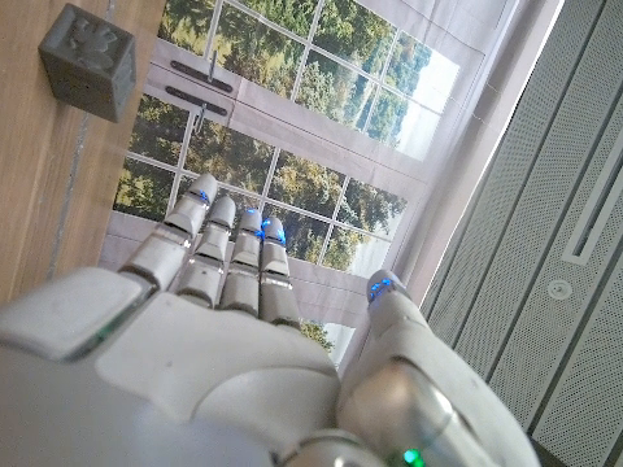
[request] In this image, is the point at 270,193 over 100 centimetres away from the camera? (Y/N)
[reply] N
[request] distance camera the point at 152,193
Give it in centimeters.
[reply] ~60.1 centimetres
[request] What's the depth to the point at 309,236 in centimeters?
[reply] ~76.6 centimetres
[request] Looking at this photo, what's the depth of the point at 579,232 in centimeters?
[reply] ~124.3 centimetres
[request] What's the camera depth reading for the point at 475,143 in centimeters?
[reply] ~85.5 centimetres
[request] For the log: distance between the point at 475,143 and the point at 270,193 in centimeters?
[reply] ~58.3 centimetres
